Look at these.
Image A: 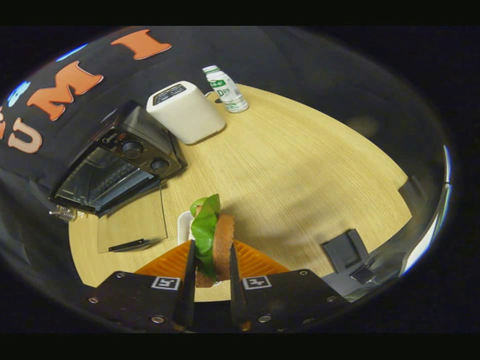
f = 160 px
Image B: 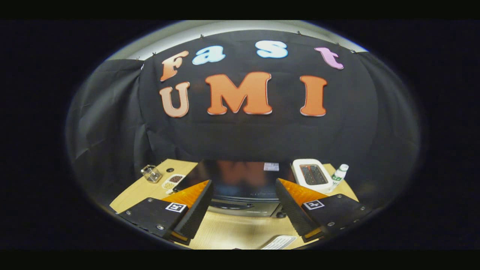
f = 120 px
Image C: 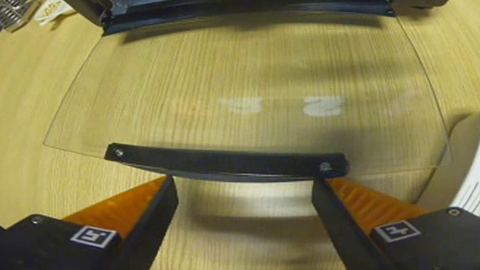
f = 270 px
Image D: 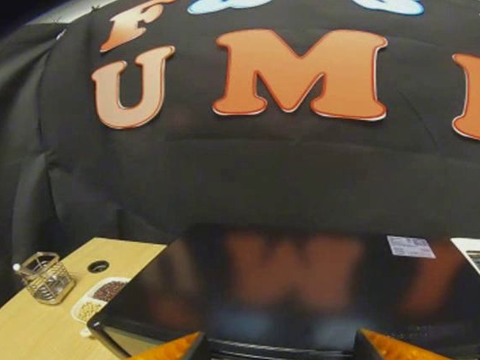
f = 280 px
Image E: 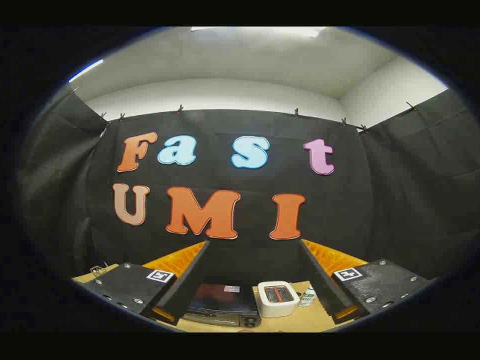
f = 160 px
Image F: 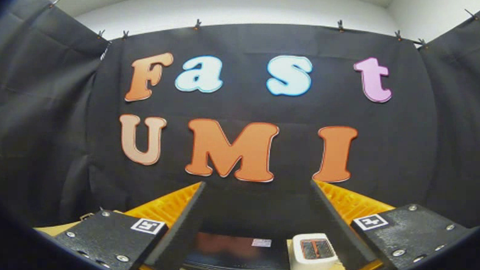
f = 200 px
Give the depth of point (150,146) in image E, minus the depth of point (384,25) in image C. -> 64.3 centimeters
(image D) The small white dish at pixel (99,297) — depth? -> 48.9 centimeters
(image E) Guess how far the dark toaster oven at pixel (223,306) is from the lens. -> 50.5 centimeters
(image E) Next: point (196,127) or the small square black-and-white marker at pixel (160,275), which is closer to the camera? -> the small square black-and-white marker at pixel (160,275)
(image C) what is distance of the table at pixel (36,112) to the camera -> 30.1 centimeters
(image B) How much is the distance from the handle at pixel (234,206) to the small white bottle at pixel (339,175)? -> 41.6 centimeters
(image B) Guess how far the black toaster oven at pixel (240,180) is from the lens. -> 37.5 centimeters
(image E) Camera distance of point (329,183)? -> 81.8 centimeters
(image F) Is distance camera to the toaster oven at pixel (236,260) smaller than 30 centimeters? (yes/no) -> no
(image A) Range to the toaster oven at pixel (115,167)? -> 37.8 centimeters
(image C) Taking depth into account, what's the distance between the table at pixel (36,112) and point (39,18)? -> 24.9 centimeters
